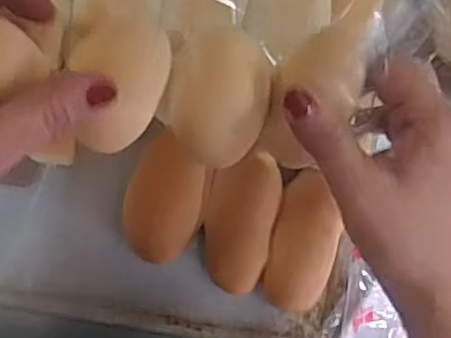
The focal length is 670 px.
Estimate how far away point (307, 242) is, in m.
0.399
